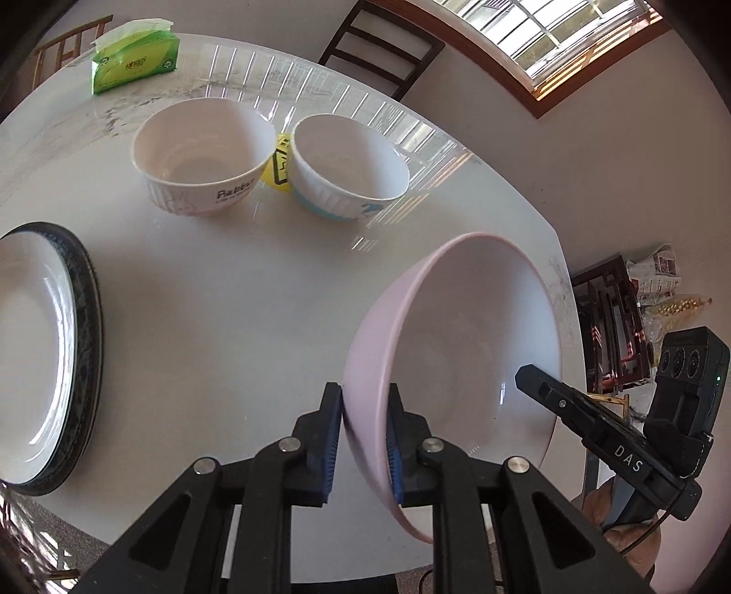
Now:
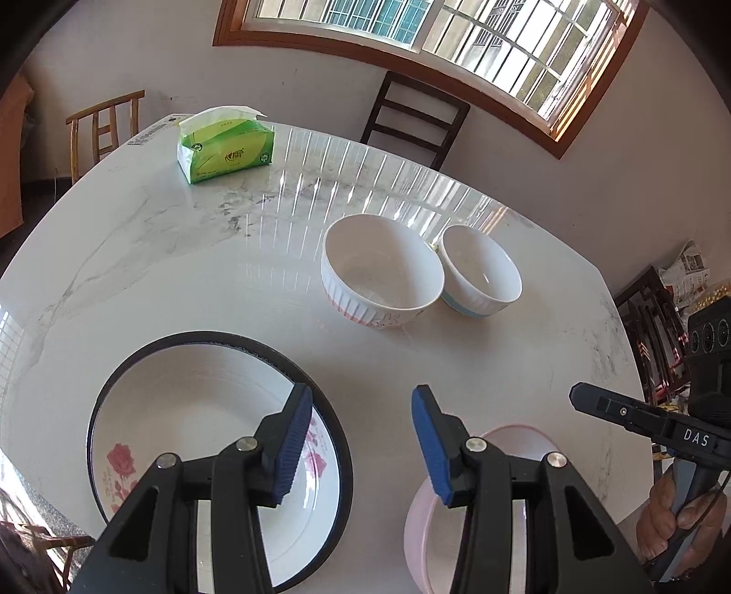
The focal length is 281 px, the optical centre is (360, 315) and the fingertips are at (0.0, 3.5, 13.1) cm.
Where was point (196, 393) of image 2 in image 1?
[15, 281]
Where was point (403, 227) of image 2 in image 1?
[249, 107]
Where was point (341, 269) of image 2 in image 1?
[165, 157]
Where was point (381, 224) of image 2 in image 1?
[224, 107]
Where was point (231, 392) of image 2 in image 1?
[35, 278]
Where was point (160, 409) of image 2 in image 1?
out of view
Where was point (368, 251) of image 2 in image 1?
[210, 138]
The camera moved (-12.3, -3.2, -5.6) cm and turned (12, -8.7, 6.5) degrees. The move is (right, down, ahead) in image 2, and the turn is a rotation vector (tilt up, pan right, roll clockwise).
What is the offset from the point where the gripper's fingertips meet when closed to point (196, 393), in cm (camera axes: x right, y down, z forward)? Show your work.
In image 1: (15, 281)
Lens distortion: too large to triangulate
Depth ~ 17.2 cm
Right of the camera ~ -11.9 cm
Down from the camera ~ 5.6 cm
From the fingertips = (right, down, depth) - fingertips = (-11.9, 5.6, 17.2) - (0.0, 3.5, 13.1) = (-11.9, 2.1, 4.1) cm
Is that point where the fingertips would close? no
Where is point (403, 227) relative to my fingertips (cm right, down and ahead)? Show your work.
In image 1: (249, 107)
Lens distortion: too large to triangulate
Depth ~ 27.6 cm
Right of the camera ~ 4.4 cm
Down from the camera ~ -9.0 cm
From the fingertips = (right, down, depth) - fingertips = (4.4, -9.0, 27.6) - (0.0, 3.5, 13.1) = (4.4, -12.5, 14.5) cm
Is that point where the fingertips would close? no
